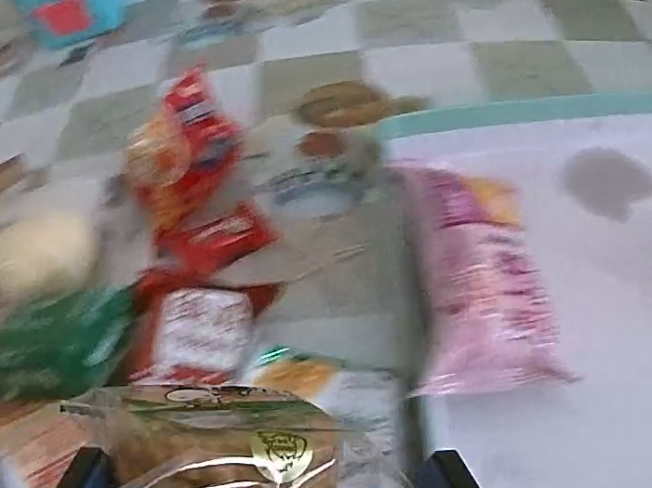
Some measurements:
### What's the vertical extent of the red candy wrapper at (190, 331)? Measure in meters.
It's 0.032 m tall.

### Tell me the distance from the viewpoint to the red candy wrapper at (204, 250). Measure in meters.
The camera is 0.263 m from the red candy wrapper at (204, 250).

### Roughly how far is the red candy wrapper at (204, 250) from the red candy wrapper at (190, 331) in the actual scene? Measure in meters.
Estimated: 0.051 m.

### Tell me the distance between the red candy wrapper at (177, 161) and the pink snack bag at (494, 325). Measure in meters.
0.161 m

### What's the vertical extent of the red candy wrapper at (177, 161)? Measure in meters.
I'd say 0.044 m.

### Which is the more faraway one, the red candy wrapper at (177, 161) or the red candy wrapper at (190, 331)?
The red candy wrapper at (177, 161) is further.

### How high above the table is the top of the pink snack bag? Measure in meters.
Its top is 0.044 m up.

